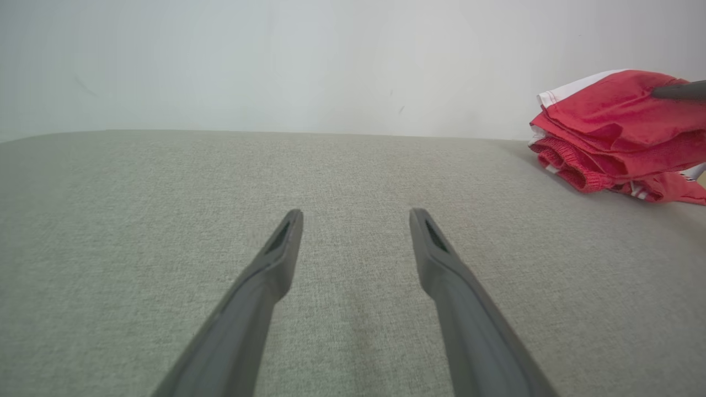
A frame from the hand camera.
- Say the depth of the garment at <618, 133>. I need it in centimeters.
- 28.6 centimeters
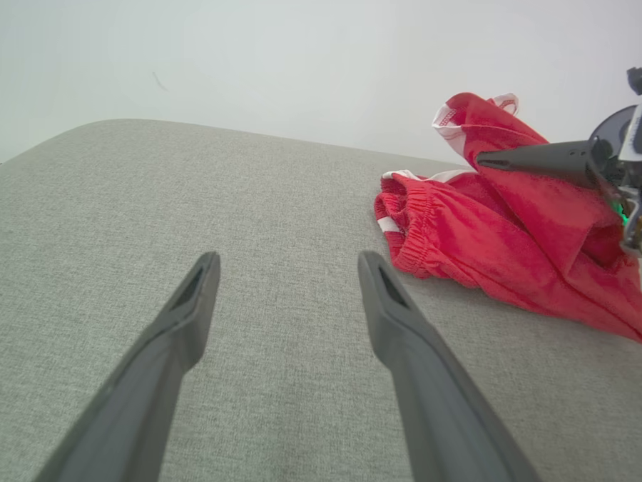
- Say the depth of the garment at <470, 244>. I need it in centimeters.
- 22.6 centimeters
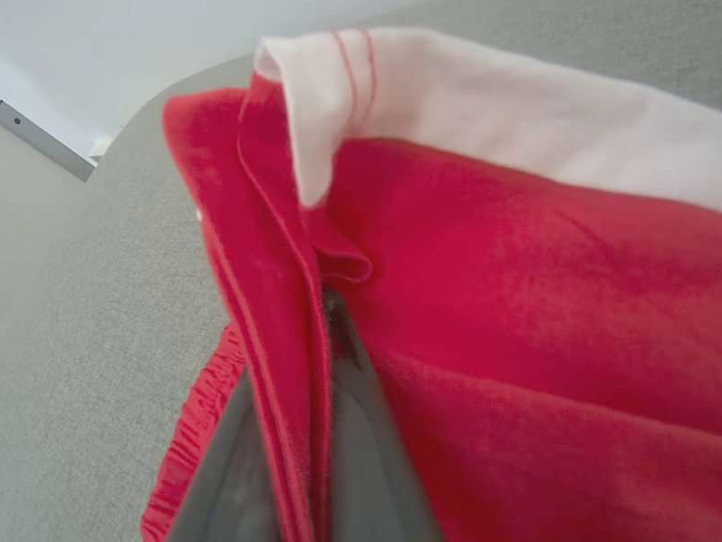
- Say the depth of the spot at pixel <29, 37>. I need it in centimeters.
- 54.5 centimeters
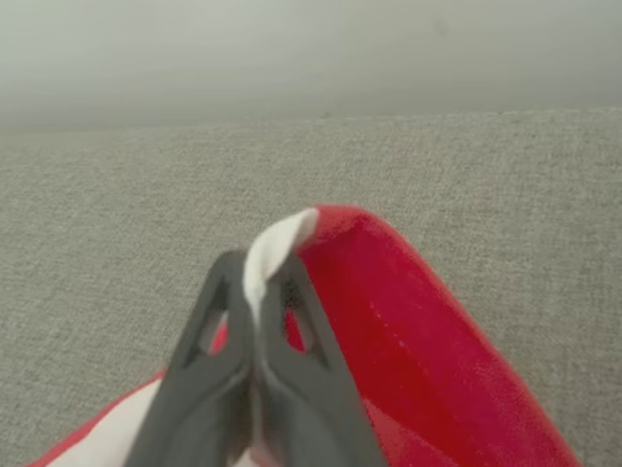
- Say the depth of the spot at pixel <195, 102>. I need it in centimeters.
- 32.8 centimeters
